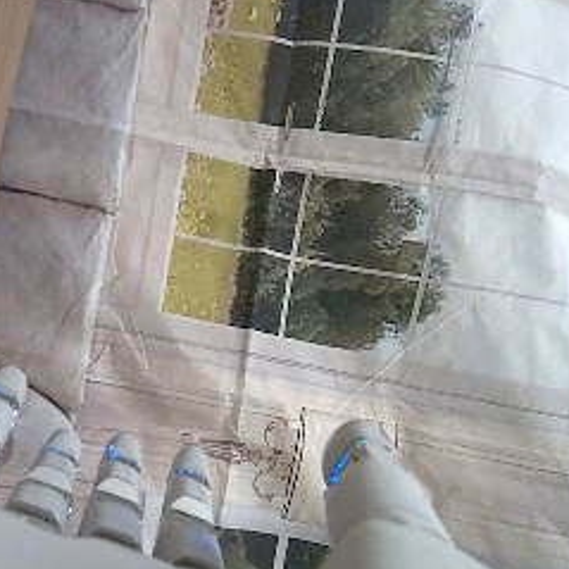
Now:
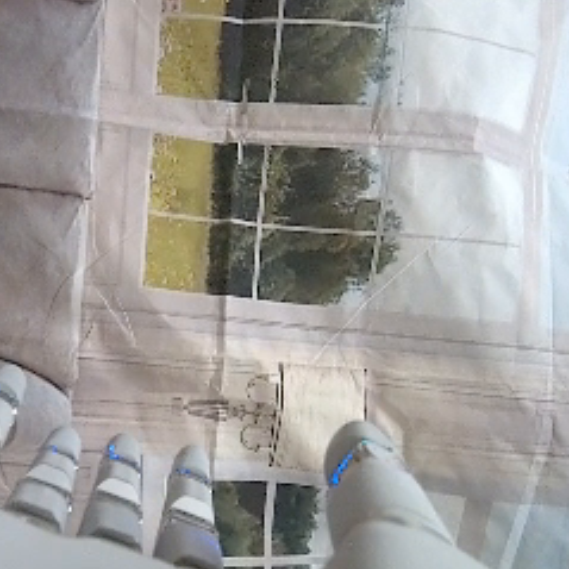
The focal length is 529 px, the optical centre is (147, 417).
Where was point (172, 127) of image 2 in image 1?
[208, 147]
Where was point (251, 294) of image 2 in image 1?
[277, 330]
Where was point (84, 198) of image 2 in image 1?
[108, 213]
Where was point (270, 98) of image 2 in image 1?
[315, 126]
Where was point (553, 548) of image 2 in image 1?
out of view
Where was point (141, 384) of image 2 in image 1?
[151, 415]
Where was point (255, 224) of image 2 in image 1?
[289, 257]
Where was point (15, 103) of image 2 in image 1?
[45, 108]
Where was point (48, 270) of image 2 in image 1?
[63, 284]
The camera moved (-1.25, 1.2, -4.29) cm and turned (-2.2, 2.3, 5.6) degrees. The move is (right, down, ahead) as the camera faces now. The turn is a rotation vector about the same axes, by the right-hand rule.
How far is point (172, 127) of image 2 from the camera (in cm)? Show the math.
Match in image 1: (208, 147)
Lens distortion: small, but non-square pixels can throw off triangulation
Depth by eye ≈ 57.2 cm
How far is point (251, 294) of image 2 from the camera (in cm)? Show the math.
Match in image 1: (277, 330)
Lens distortion: small, but non-square pixels can throw off triangulation
Depth by eye ≈ 58.6 cm
